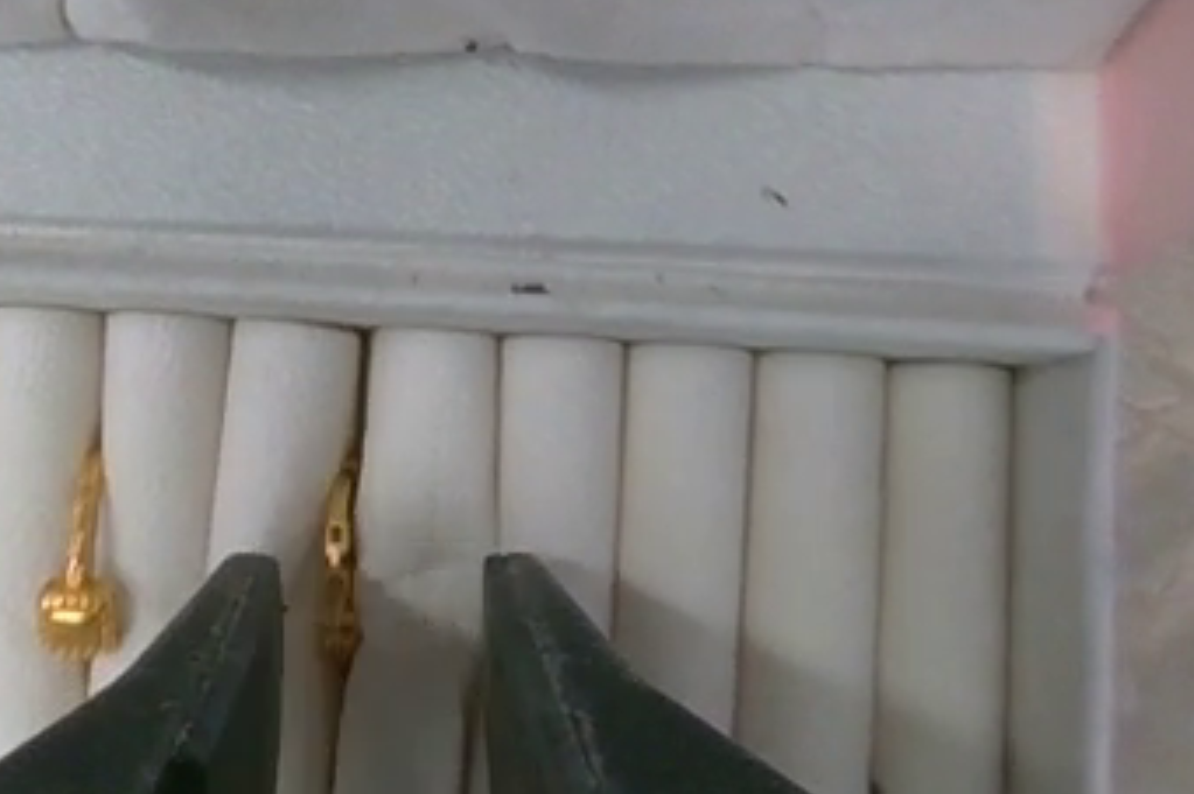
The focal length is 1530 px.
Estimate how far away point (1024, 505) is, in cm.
14.7
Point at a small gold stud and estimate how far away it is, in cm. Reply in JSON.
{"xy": [85, 610], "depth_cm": 15.2}
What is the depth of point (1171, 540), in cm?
21.4
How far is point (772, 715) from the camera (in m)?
0.150
